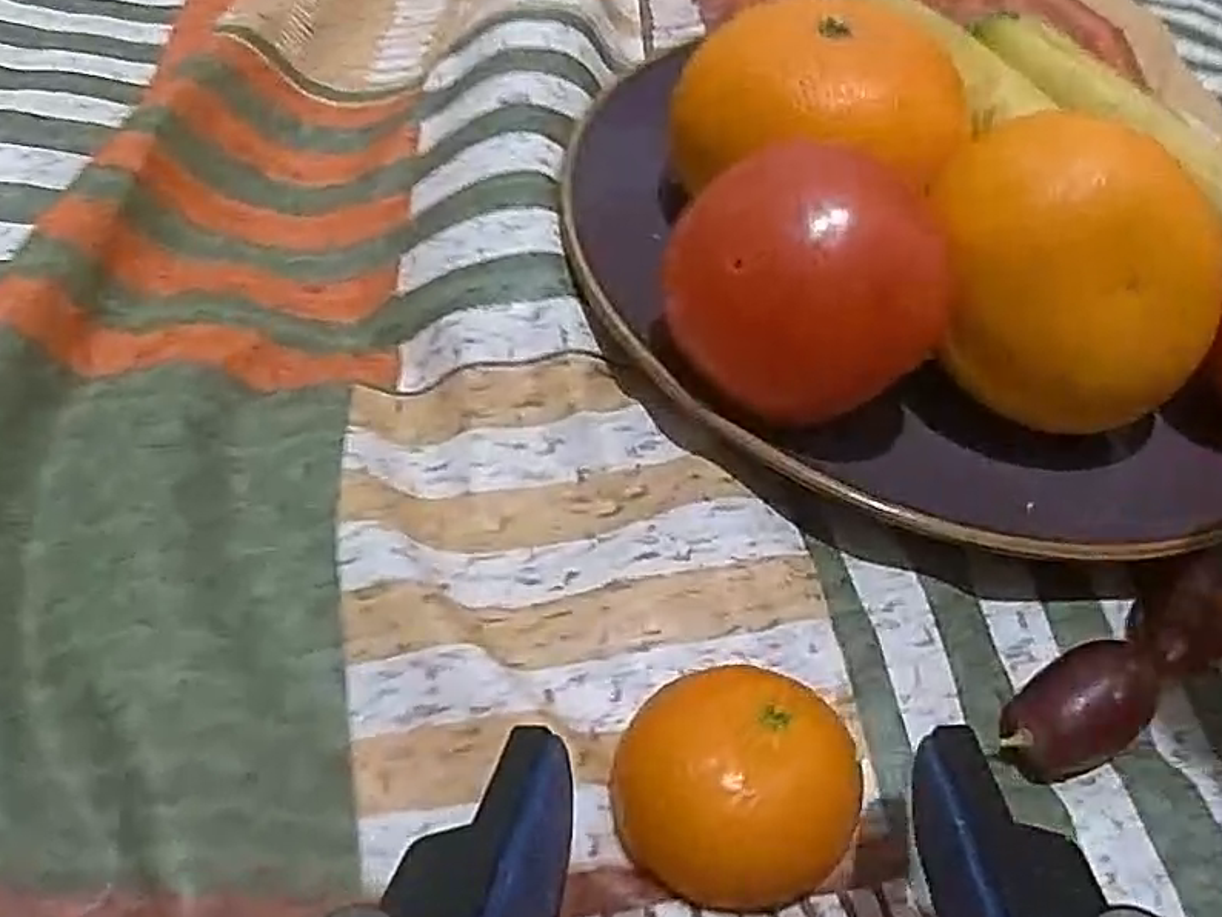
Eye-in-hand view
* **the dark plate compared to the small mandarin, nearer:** The small mandarin.
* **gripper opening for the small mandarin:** 3.4 centimeters.
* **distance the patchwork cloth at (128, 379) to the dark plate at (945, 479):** 16.0 centimeters.
